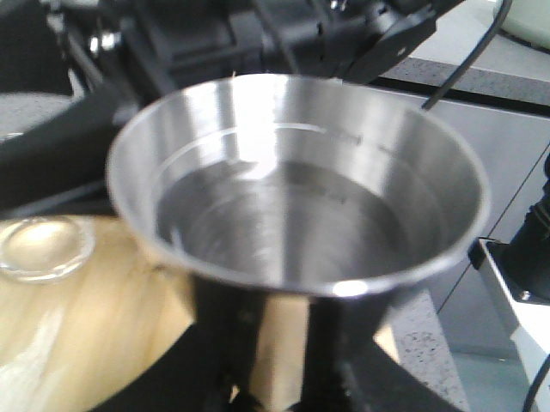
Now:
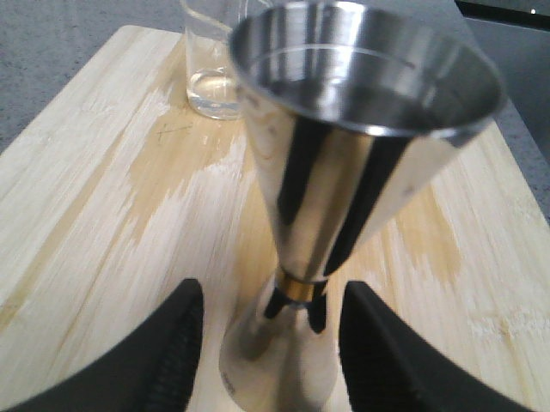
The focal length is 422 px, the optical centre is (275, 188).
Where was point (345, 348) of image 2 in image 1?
on the gripper
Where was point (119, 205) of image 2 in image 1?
out of view
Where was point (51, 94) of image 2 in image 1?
out of view
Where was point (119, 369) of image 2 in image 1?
on the gripper
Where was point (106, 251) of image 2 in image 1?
out of view
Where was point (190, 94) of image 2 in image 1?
out of view
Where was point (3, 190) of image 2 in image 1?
out of view
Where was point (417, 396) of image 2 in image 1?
on the gripper
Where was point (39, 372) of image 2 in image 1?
out of view
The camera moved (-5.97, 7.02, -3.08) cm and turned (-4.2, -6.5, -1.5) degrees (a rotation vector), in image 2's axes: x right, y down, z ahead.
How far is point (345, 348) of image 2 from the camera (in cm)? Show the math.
Same point in image 1: it moves with the camera, so can't triangulate
Depth by eye ≈ 11.2 cm
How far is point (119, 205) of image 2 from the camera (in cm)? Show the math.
Same point in image 1: out of view, so can't triangulate
Depth by eye ≈ 19.5 cm
